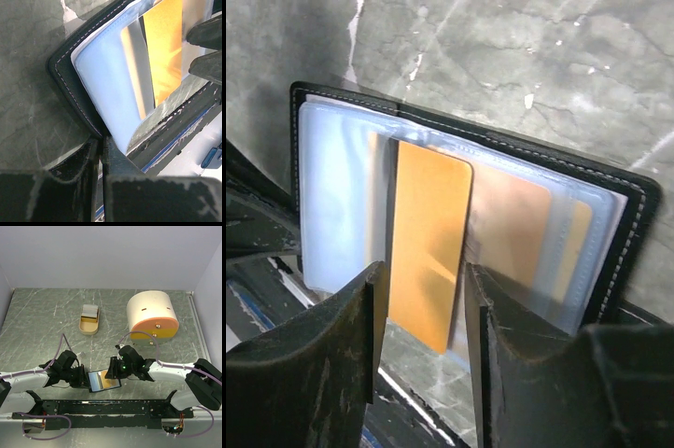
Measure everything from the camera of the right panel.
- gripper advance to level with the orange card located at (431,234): 2.0 centimeters
